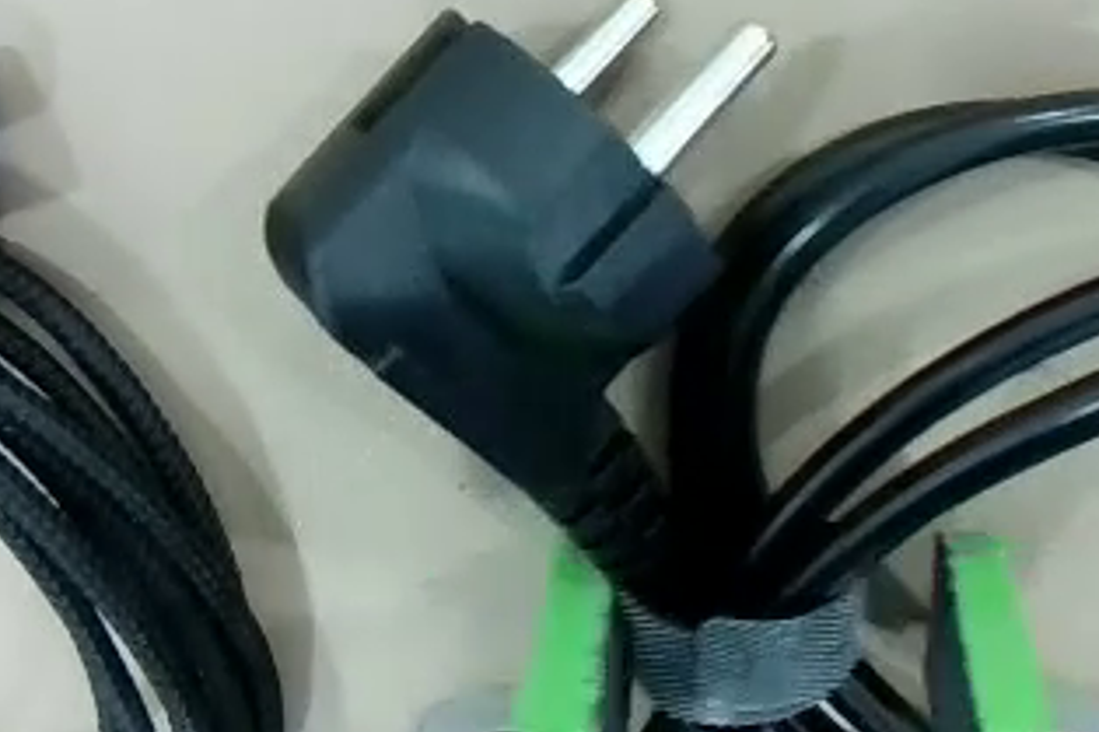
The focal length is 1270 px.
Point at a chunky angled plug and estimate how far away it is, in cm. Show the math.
Location: (470, 253)
Opposite edges: (271, 210), (684, 305)
Apparent span = sqrt((684 - 271)**2 + (305 - 210)**2) = 424 px
Physical span ~ 4.0 cm
Depth = focal length * physical span / apparent span = 1270 * 4.0 / 424 = 12.0 cm
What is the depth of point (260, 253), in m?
0.138
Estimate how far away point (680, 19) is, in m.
0.132
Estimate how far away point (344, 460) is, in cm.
14.8
